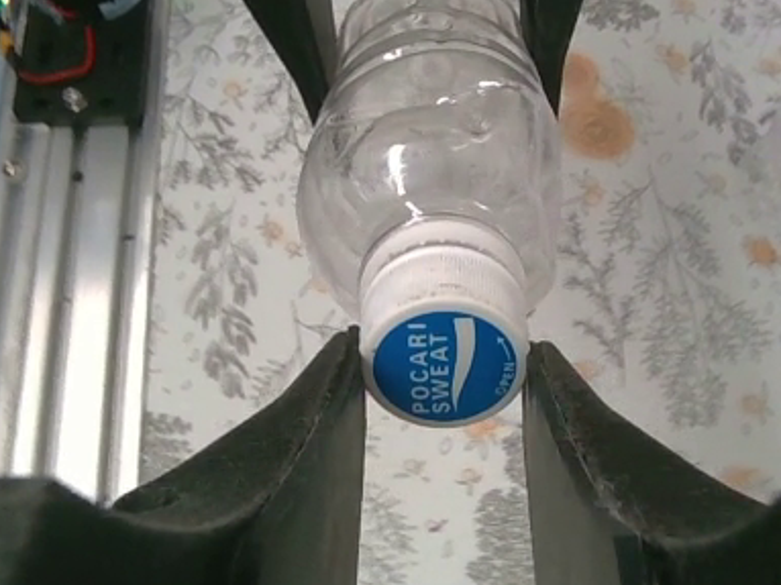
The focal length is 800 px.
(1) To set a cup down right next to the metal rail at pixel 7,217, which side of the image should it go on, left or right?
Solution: left
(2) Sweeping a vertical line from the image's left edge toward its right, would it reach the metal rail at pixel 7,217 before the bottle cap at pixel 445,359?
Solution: yes
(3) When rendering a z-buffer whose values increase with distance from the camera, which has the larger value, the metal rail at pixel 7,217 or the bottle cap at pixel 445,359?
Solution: the metal rail
